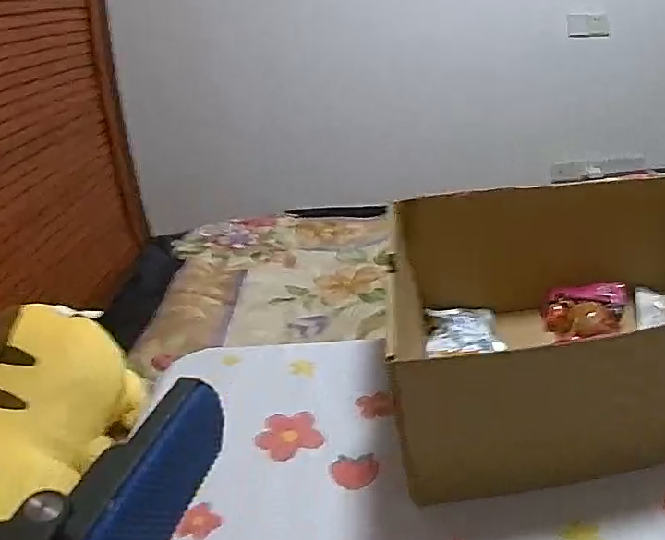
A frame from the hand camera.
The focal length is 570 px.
Prompt: How far back from the lens is the silver packet at x=463, y=331?
Response: ~477 mm

Prompt: How far back from the lens is the yellow plush toy at x=6, y=422?
Response: ~587 mm

Prompt: How far back from the lens is the floral bedspread at x=292, y=265?
Response: ~1299 mm

Prompt: How far back from the lens is the open cardboard box at x=615, y=403?
Response: ~287 mm

Prompt: How far back from the lens is the point at x=594, y=87?
Response: ~1969 mm

